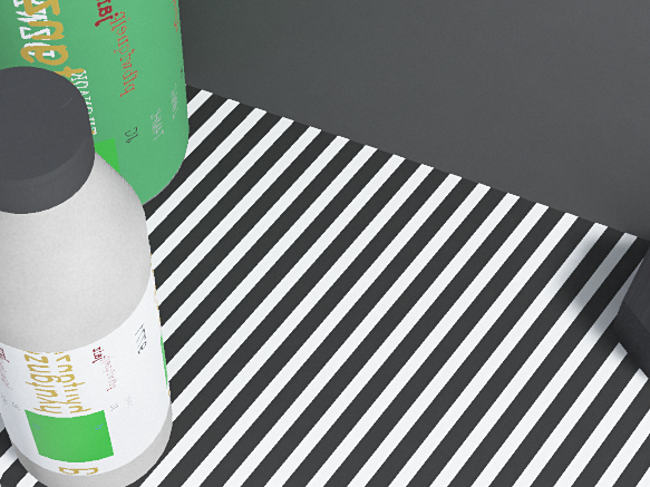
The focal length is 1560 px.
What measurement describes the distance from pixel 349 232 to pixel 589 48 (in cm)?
10.4

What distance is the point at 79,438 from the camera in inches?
16.28

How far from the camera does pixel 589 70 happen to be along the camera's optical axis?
0.441 m

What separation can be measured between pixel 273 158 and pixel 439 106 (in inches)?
2.42

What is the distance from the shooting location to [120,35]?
1.384ft

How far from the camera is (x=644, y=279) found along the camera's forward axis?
46.6cm

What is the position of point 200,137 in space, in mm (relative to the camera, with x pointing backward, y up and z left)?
(-514, 35, 41)

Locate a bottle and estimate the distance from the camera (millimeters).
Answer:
(57, 284), 352 millimeters

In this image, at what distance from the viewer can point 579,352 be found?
47.6 cm

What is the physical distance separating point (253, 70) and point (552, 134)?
100mm

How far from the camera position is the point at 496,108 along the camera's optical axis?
0.472 meters

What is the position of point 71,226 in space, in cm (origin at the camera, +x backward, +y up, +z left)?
(-34.5, 0.4, 5.6)

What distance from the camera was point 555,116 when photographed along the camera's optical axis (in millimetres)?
464

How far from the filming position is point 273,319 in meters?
0.479
